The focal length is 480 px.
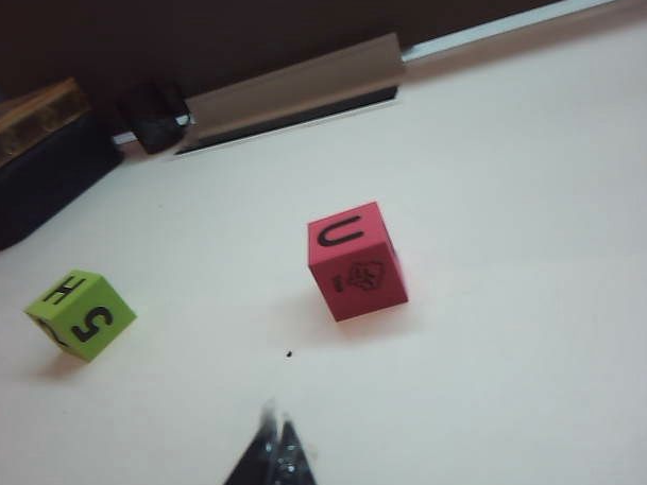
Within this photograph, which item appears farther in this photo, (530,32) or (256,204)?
(530,32)

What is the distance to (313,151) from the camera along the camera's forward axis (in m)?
0.578

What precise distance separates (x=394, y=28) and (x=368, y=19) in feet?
0.128

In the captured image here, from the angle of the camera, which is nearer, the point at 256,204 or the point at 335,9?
the point at 256,204

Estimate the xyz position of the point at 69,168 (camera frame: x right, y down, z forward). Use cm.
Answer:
(-40.4, -11.8, 77.5)

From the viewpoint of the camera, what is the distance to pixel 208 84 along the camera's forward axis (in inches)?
32.12

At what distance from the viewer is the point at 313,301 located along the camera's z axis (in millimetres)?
348

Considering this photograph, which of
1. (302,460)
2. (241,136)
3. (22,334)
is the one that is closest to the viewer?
(302,460)

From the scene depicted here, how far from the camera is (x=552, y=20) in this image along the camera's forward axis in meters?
0.629

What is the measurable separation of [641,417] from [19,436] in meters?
0.387

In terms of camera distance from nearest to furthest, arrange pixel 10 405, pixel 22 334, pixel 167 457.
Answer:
pixel 167 457 → pixel 10 405 → pixel 22 334

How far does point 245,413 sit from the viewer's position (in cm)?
28.8

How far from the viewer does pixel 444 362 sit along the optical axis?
264mm

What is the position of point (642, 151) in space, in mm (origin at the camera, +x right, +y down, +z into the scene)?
(227, -65, 346)

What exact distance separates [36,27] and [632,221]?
93.6 centimetres

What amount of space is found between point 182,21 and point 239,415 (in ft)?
2.190

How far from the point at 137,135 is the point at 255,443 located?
69.0cm

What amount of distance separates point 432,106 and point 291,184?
0.185 meters

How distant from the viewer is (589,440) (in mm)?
204

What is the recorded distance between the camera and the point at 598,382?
0.223 m

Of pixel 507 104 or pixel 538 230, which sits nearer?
pixel 538 230

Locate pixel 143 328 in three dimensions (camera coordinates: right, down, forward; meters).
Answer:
(-0.150, 0.072, 0.404)

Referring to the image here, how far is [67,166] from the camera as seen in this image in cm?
77.1
